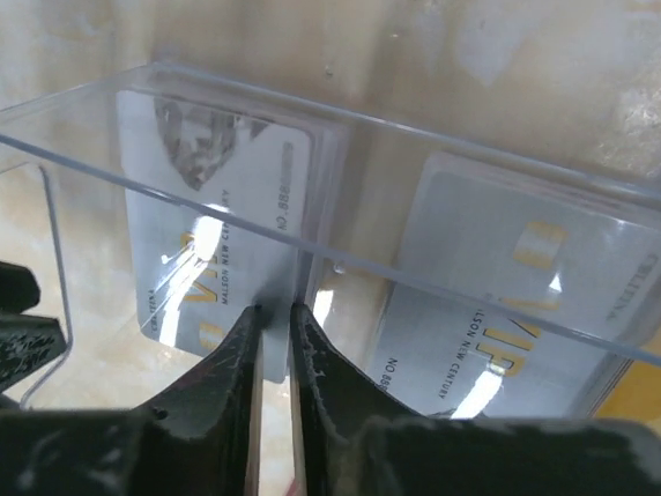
### How far does the camera sit from point (548, 354), in meters? Roughly is fine.
0.13

### Quick one: depth of point (124, 258), in meters? Roughly is fine.
0.18

### camera to point (90, 333) distance pls
(in meters) Roughly is fine.
0.21

### Does point (565, 379) appear closer to the camera than point (59, 382) in this picture?
Yes

### Camera distance of point (153, 378), in meters? Roughly is fine.
0.21

### Point (350, 111) is how far from the camera, in meters? Roughly is fine.
0.13

### distance point (565, 379) and point (124, 258)
(in meters) Roughly is fine.
0.15

